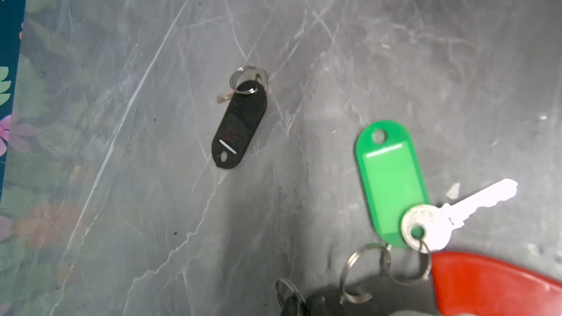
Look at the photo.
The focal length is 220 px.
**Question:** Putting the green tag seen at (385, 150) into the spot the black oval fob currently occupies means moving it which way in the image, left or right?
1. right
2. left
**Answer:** 2

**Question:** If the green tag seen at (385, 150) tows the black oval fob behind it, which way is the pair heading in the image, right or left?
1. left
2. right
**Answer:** 2

